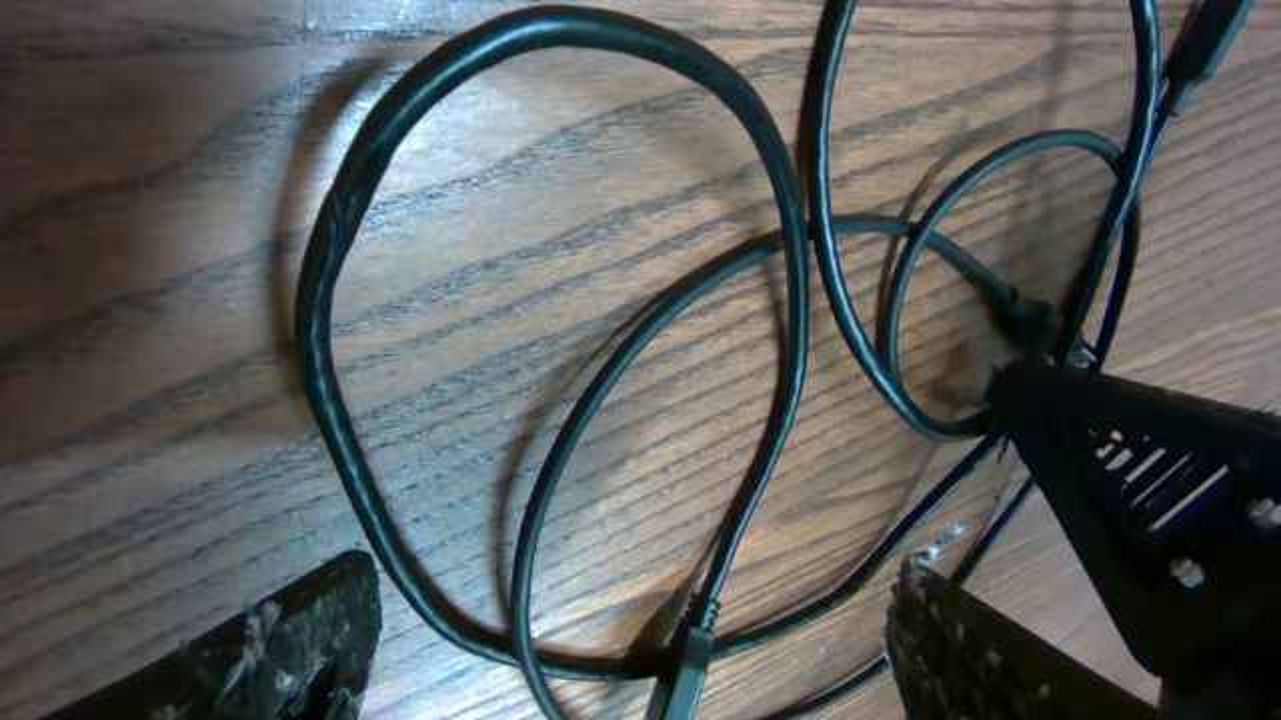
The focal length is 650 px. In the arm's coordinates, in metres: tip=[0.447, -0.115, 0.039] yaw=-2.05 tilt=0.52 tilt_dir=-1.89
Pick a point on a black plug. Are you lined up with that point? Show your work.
Black plug: pixel (1207, 37)
Going straight down, the gripper lands at: (524, 452)
Gap right in the image ~ 0.215 m
Gap up in the image ~ 0.089 m
Image right, in the arm's axes = (cos(yaw), sin(yaw)) = (cos(-2.05), sin(-2.05)) = (-0.461, -0.887)
Image up, in the arm's axes = (-sin(yaw), cos(yaw)) = (0.887, -0.461)
Move = gap right * image right + gap up * image up = 0.215 * (-0.461, -0.887) + 0.089 * (0.887, -0.461) = (-0.020, -0.232) m
New position = tip + move = (0.447, -0.115) + (-0.020, -0.232) = (0.427, -0.347) m
Distance to move = sqrt((-0.020)**2 + (-0.232)**2) = 0.233 m
Lined up (within 0.02 m)? 0.233 >= 0.02, so no
